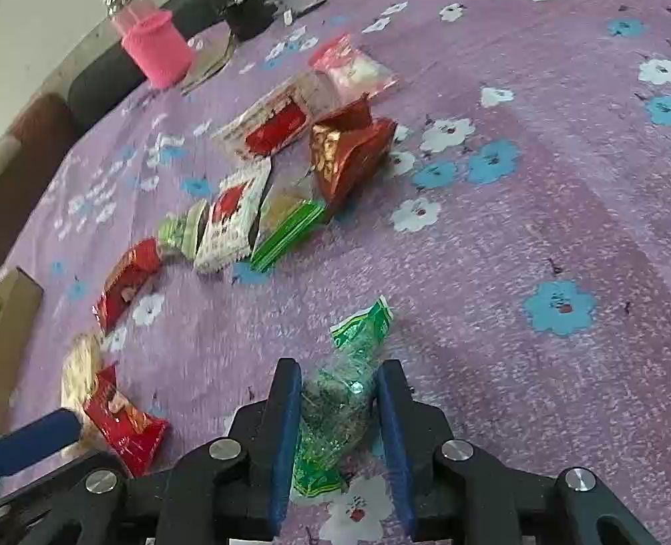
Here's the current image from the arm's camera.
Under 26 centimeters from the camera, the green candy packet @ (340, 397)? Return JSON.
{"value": true}

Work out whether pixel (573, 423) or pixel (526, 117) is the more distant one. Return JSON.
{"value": "pixel (526, 117)"}

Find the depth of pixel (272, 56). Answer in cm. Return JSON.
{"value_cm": 37}

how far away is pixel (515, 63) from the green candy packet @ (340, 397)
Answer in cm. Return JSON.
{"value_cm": 19}

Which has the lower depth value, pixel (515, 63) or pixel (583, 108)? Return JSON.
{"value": "pixel (583, 108)"}

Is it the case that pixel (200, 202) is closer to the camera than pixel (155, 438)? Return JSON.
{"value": false}

